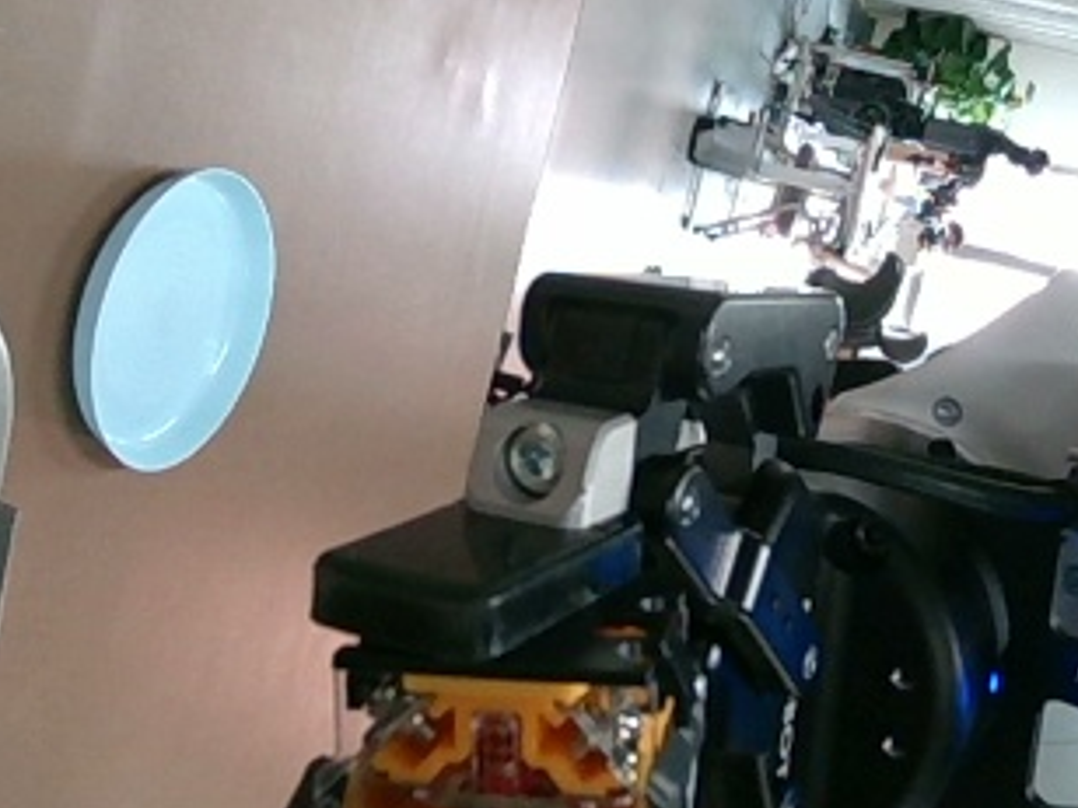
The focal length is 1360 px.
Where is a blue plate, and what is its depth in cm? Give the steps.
Position in the image: (173, 320)
Edges: (123, 464), (222, 169)
Size in pixels = sqrt((222 - 123)^2 + (464 - 169)^2) = 311 px
Real size: about 18.5 cm
Depth = focal length * real size / size in pixels = 1360 * 18.5 / 311 = 80.9 cm
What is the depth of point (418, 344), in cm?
123.0
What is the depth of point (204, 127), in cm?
80.4
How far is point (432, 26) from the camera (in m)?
1.081
